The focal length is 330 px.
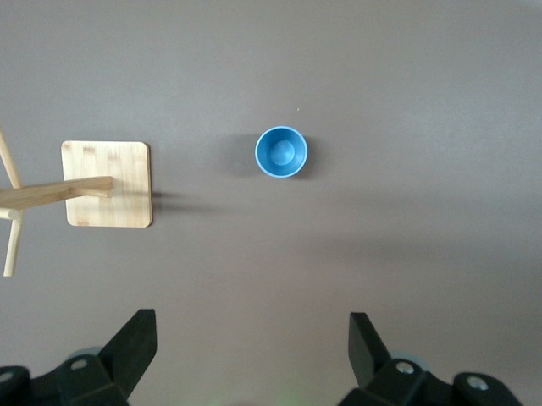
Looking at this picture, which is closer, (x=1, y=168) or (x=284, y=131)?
(x=284, y=131)

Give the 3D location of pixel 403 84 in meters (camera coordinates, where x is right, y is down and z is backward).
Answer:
(0.232, -0.219, -0.583)

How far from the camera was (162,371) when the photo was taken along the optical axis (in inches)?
26.85

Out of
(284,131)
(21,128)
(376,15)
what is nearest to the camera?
(284,131)

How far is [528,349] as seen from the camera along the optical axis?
0.659 meters

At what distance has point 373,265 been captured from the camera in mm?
637

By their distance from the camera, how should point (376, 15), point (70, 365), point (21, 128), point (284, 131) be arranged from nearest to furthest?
point (70, 365)
point (284, 131)
point (376, 15)
point (21, 128)

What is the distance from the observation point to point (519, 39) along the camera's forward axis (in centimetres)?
56.7

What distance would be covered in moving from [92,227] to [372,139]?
21.99 inches

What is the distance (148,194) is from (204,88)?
0.221 metres

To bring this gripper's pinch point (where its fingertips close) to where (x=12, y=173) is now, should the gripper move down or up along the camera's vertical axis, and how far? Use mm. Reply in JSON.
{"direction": "up", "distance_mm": 102}

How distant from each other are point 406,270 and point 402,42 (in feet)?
1.373

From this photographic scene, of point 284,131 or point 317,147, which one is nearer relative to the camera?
point 284,131

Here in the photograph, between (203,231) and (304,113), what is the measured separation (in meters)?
0.290

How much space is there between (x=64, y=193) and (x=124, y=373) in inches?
17.14

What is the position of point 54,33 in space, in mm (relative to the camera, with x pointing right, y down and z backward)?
(-390, -309, -579)

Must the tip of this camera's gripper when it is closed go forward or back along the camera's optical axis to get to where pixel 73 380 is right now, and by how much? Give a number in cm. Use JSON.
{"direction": "back", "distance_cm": 6.4}

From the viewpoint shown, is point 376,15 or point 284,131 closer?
point 284,131

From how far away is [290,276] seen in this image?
0.643 m

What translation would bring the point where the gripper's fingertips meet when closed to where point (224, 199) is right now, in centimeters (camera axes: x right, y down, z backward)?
(-8.2, -7.6, -45.8)

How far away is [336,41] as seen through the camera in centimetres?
57.3

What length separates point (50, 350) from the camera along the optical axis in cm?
67.9

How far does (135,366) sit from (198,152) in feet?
1.680

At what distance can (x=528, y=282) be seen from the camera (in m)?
0.637

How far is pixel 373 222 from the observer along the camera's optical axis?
624mm

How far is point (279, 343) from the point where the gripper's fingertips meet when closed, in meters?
0.548

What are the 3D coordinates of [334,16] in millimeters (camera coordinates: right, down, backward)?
(105, -331, -567)
